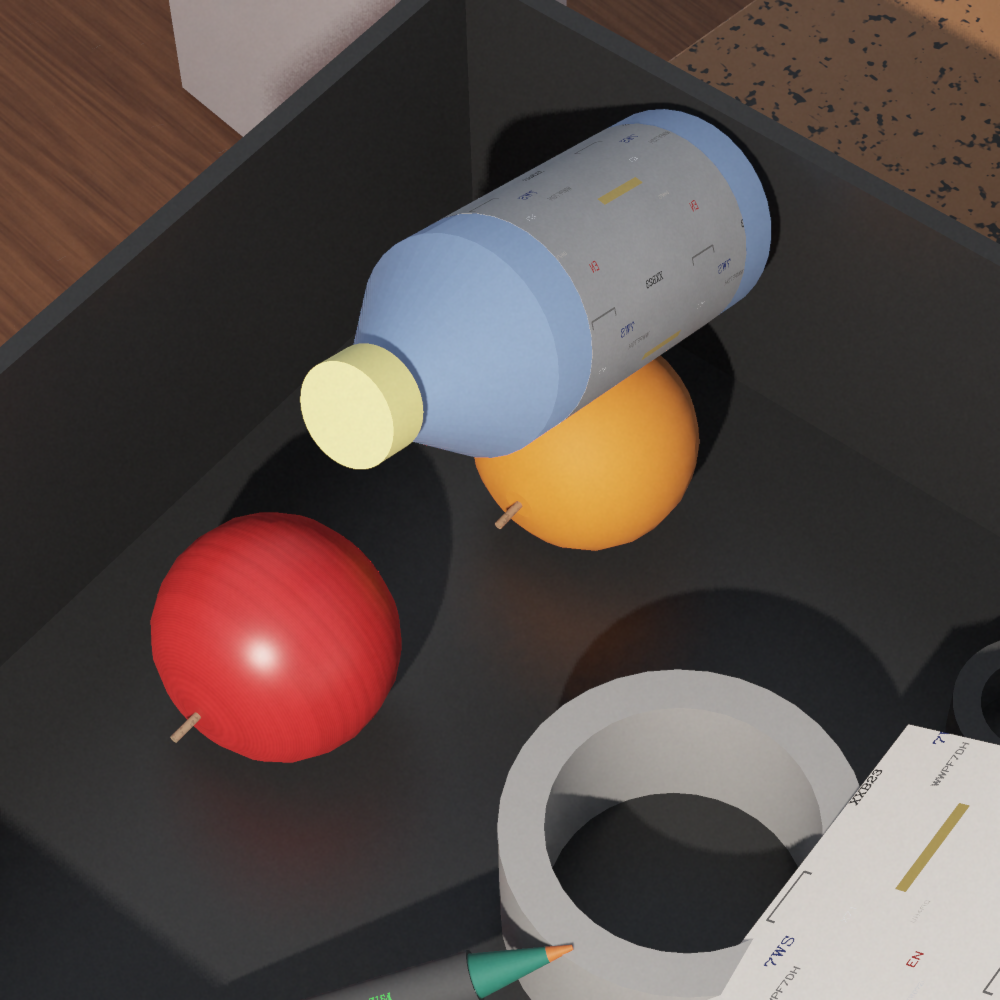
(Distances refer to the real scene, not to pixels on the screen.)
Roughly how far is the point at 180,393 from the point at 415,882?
0.552 feet

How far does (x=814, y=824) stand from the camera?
756mm

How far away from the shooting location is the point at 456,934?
0.777 meters

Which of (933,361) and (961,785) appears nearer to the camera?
(961,785)

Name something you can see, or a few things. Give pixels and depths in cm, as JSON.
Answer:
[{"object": "bottle", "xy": [544, 294], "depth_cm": 71.8}]

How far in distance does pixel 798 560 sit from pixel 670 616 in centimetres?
4.6

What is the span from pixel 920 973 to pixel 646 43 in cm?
166.0

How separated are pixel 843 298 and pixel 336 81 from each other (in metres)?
0.166

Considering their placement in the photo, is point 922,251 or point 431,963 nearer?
point 431,963

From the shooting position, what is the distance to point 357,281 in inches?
35.03

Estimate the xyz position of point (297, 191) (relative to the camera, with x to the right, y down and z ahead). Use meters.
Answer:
(-0.062, -0.094, 0.829)

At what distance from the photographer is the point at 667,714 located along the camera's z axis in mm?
767

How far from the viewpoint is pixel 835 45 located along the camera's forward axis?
987 millimetres

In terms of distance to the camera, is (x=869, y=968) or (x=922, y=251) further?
(x=922, y=251)

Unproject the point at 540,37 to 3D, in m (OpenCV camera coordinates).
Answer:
(0.012, -0.143, 0.838)

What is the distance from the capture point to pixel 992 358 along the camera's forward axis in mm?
797

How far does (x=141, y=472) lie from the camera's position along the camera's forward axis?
84.1 centimetres

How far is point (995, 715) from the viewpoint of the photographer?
2.680 ft
